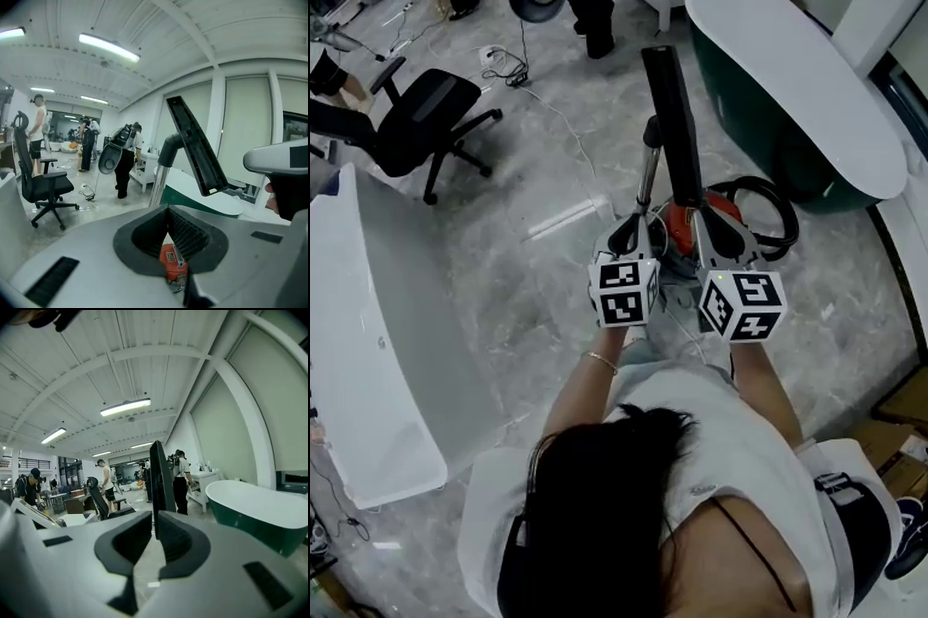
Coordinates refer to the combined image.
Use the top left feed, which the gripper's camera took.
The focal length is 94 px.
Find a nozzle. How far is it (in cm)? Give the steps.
Location: (193, 147)
Endpoints: (184, 148), (207, 139)
Apparent size = sqrt((207 - 184)^2 + (148 - 139)^2) = 25 px
Real size ≈ 4.7 cm
Distance from the camera = focal length * real size / apparent size = 94 * 4.7 / 25 = 17.7 cm
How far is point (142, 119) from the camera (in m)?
3.050
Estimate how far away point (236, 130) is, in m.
1.283
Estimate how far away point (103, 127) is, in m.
4.205
